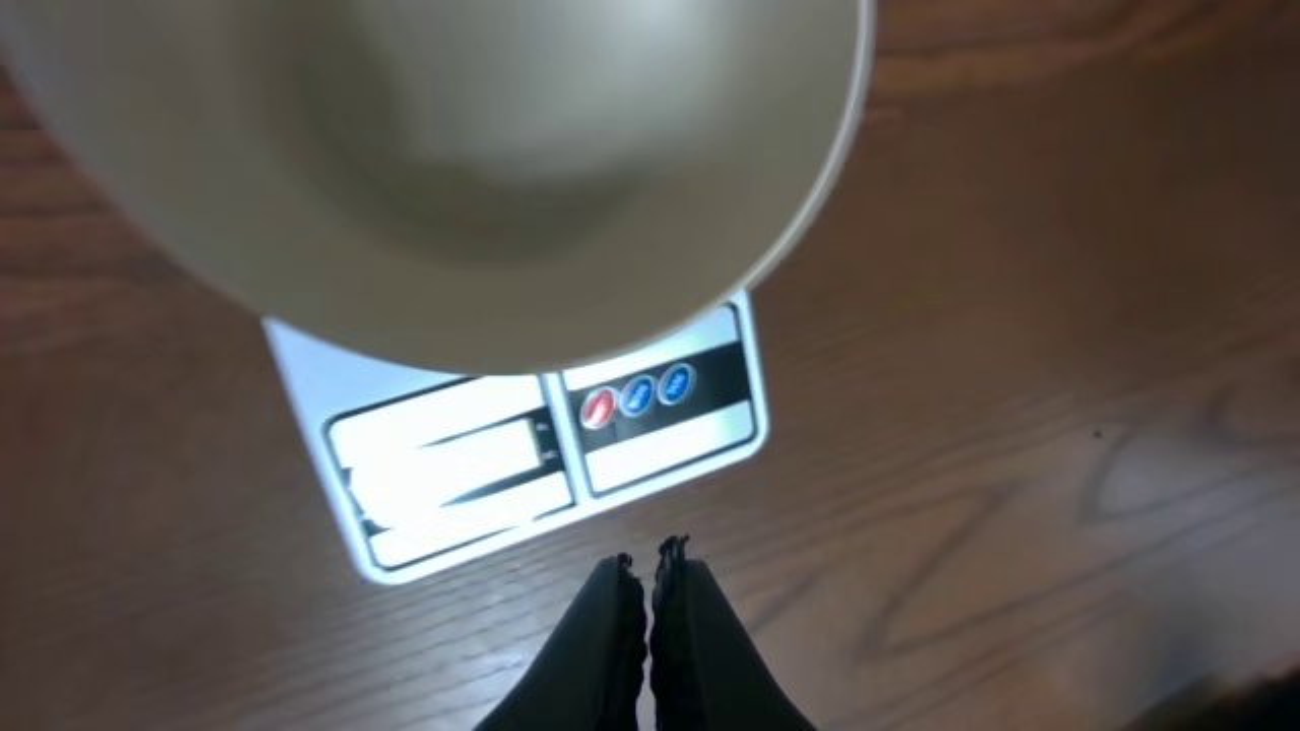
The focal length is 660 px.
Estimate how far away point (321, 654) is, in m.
0.221
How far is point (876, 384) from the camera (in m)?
0.286
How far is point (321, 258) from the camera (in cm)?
14.5
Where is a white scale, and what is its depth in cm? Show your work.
Position in the image: (468, 463)
Opposite edges: (309, 454), (769, 426)
Size in pixels = sqrt((769 - 309)^2 + (454 - 426)^2) = 461 px
Physical size: about 15.7 cm
Distance = focal length * physical size / size in pixels = 660 * 15.7 / 461 = 22.5 cm
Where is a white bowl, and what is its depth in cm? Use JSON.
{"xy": [480, 181], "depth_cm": 18.9}
